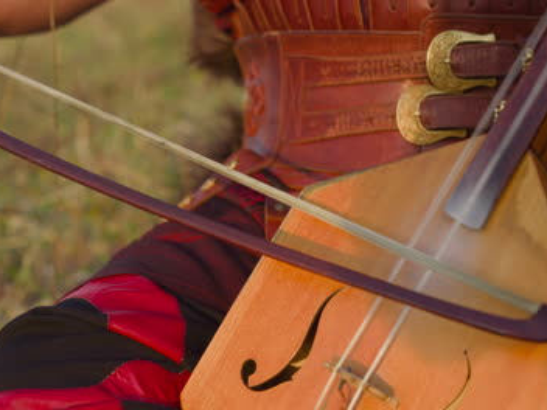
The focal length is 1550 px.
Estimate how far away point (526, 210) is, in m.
1.095
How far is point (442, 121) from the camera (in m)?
1.290
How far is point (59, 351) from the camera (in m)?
1.169
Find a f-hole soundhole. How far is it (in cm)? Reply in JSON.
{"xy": [296, 357], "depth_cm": 113.8}
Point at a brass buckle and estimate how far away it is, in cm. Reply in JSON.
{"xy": [443, 61], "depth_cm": 129.3}
